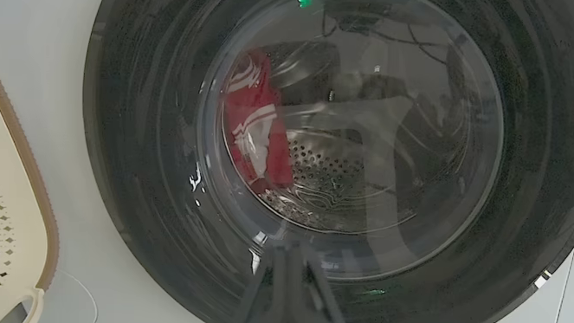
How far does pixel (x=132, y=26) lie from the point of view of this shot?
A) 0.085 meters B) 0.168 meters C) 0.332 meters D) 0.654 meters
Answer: C
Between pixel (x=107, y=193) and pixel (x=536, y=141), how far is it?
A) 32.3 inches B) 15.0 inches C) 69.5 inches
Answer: B
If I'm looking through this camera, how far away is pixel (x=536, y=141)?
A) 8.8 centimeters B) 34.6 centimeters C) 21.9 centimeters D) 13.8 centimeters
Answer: B
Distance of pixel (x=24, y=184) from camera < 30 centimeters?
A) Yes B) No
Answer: B
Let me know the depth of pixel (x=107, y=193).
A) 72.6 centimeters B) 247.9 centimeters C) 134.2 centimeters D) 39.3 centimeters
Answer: D
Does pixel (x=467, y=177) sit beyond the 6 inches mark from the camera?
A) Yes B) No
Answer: A
